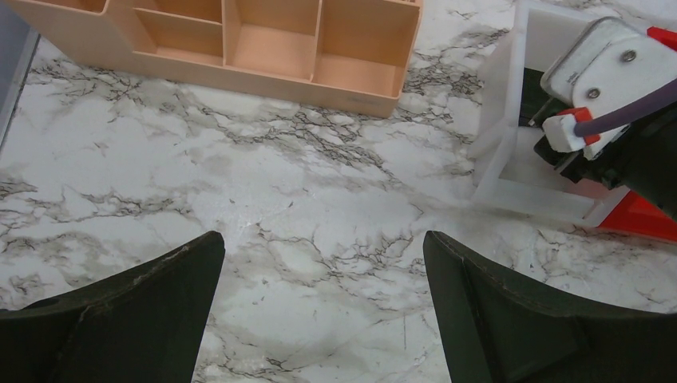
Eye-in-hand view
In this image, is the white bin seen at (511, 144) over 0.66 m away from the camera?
No
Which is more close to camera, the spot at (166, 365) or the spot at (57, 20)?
spot at (166, 365)
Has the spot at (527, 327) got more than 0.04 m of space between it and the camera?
Yes
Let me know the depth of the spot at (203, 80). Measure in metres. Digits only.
0.337
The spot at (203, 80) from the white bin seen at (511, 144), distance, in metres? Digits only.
0.287
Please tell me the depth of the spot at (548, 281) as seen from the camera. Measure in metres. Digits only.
0.334
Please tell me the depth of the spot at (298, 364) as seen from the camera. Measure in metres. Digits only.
0.302
